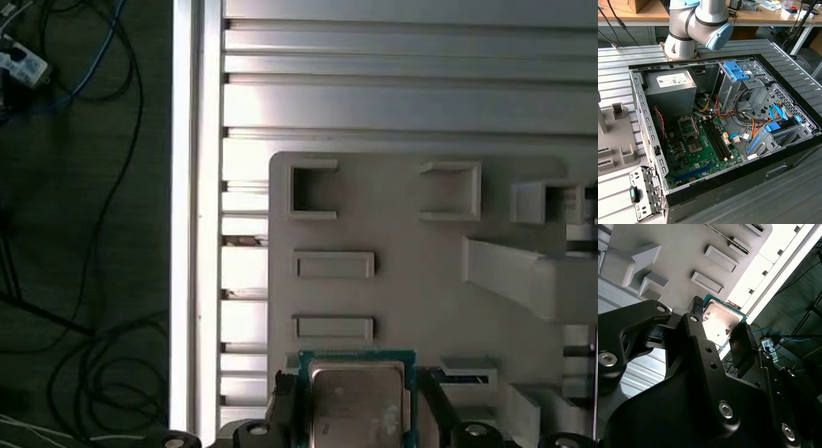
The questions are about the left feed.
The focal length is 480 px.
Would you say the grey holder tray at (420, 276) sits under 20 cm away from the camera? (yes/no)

No

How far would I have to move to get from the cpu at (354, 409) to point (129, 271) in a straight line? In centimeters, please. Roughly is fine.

approx 115 cm

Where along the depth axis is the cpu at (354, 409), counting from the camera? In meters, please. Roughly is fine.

Roughly 0.15 m from the viewpoint.

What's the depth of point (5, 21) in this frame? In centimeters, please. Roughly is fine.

Roughly 118 cm from the viewpoint.

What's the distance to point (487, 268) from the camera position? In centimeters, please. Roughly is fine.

The camera is 30 cm from point (487, 268).

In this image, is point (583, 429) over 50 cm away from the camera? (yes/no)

No

